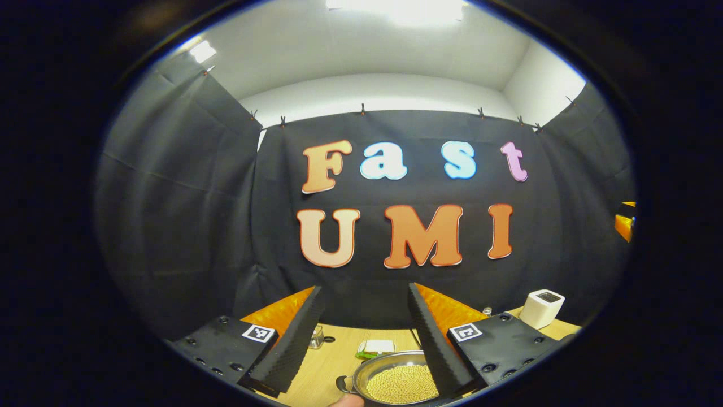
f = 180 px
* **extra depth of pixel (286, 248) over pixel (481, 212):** 161 millimeters.
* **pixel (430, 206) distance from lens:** 677 millimeters.
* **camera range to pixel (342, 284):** 695 millimeters.
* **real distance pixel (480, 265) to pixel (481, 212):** 254 millimeters.
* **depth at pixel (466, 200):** 654 millimeters.
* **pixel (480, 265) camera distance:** 602 millimeters.
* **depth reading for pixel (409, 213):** 678 millimeters.
